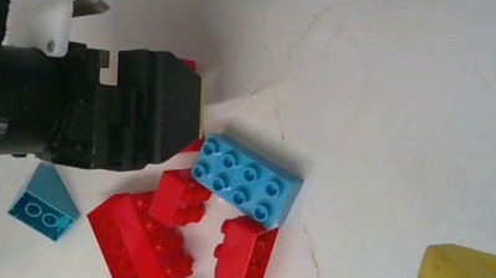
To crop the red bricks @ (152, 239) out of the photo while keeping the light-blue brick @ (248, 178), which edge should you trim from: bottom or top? bottom
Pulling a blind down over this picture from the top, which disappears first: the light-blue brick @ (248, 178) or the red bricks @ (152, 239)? the light-blue brick
